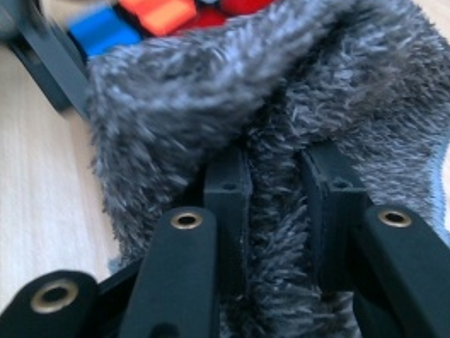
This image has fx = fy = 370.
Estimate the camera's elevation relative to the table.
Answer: 6.8 inches.
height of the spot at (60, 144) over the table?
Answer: 0.0 inches.
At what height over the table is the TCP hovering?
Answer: 3.2 inches.
